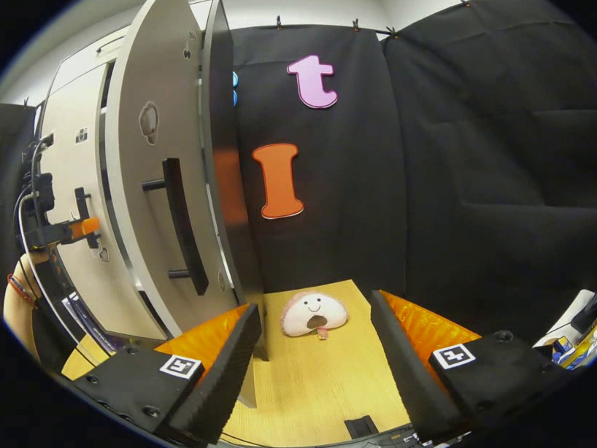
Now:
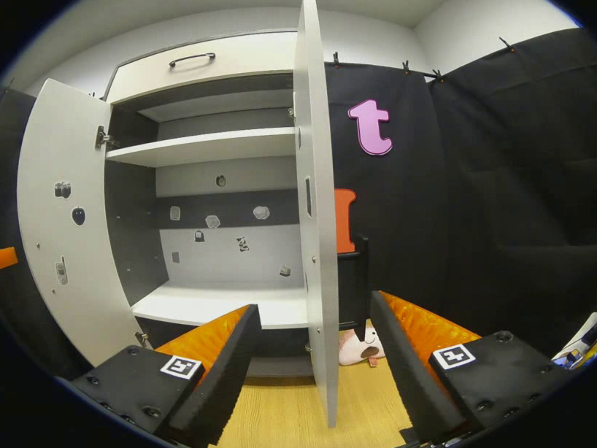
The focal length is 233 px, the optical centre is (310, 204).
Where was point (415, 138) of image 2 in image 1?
[364, 91]
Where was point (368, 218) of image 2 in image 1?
[313, 173]
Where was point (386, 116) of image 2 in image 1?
[330, 70]
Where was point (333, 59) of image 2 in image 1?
[276, 22]
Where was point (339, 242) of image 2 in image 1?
[280, 199]
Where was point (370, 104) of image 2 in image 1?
[312, 60]
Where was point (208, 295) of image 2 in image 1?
hidden
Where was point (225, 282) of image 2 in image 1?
hidden
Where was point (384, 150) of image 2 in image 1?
[328, 103]
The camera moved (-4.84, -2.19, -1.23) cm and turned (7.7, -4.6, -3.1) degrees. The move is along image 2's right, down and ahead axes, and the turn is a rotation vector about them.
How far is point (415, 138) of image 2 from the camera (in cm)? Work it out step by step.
In image 1: (364, 91)
Lens distortion: too large to triangulate
Depth ≈ 29.7 cm
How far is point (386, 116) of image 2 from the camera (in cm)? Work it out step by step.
In image 1: (330, 70)
Lens distortion: too large to triangulate
Depth ≈ 29.3 cm
